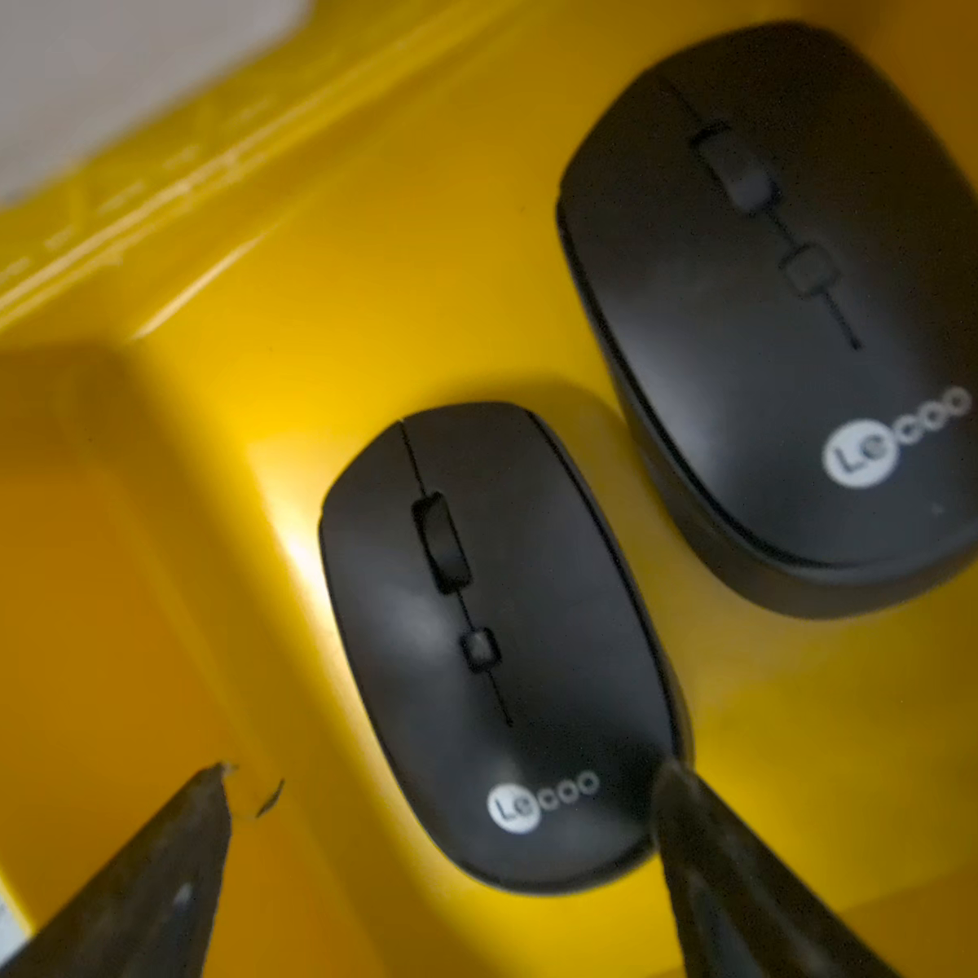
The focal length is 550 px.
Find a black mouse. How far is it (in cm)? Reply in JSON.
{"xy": [811, 303], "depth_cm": 8.5}
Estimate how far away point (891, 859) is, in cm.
12.4
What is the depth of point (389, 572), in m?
0.104
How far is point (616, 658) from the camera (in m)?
0.097
